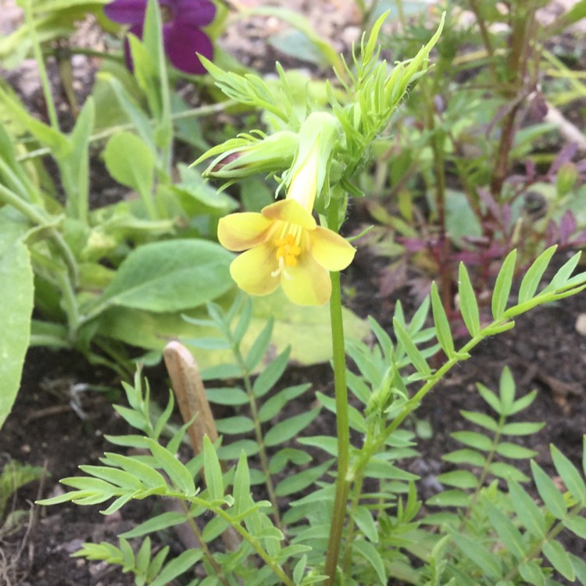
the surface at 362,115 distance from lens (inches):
8.2
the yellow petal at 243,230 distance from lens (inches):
8.0
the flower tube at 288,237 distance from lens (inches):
8.3
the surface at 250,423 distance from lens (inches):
11.3
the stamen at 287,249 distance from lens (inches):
8.3
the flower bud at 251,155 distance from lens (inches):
8.0
